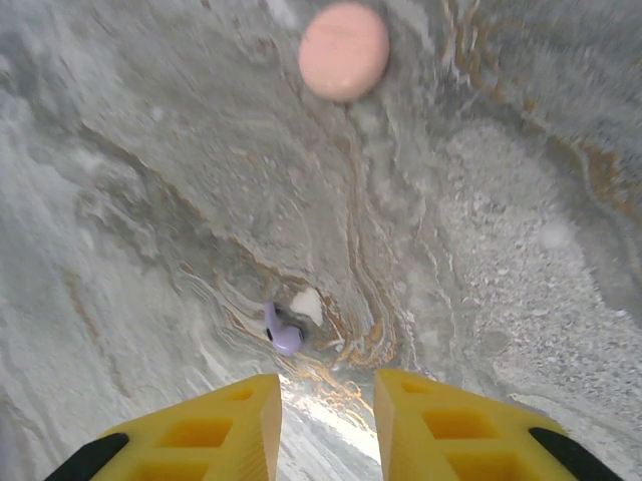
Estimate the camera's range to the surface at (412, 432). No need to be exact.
Looks like 6 centimeters.
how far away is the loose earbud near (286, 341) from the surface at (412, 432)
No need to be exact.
Estimated: 16 centimeters.
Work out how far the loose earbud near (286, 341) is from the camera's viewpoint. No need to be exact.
22 centimeters or so.
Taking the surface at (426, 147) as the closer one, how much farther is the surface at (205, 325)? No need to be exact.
Just about 6 centimeters.
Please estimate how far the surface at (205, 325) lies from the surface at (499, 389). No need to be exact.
~17 centimeters
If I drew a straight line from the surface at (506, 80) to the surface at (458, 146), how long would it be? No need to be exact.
Roughly 4 centimeters in a straight line.
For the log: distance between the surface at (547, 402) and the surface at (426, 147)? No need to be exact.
About 13 centimeters, straight-line.
